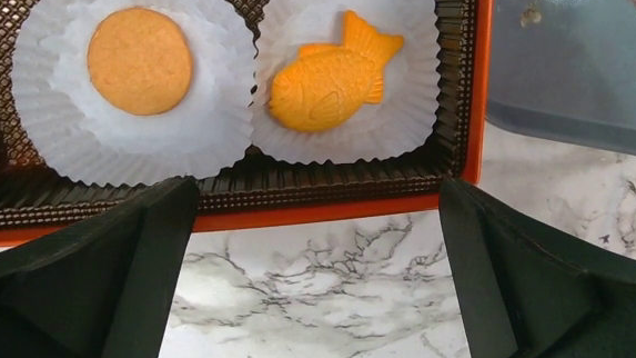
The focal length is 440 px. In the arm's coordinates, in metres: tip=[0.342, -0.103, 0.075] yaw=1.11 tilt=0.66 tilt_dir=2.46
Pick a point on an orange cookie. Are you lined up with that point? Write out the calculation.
Orange cookie: pixel (140, 63)
Where the gripper would land if it went straight down: (308, 168)
Offset right in the picture ≈ -0.066 m
Offset up in the picture ≈ 0.040 m
Picture right, in the arm's axes = (cos(yaw), sin(yaw)) = (cos(1.11), sin(1.11)) = (0.445, 0.896)
Picture up, in the arm's axes = (-sin(yaw), cos(yaw)) = (-0.896, 0.445)
Move = offset right · picture right + offset up · picture up = -0.066 · (0.445, 0.896) + 0.040 · (-0.896, 0.445) = (-0.065, -0.041) m
Goal = tip + move = (0.342, -0.103) + (-0.065, -0.041) = (0.277, -0.144) m
Length of the move = √((-0.065)² + (-0.041)²) = 0.077 m
Lined up (within 0.02 m)? 0.077 ≥ 0.02, so no
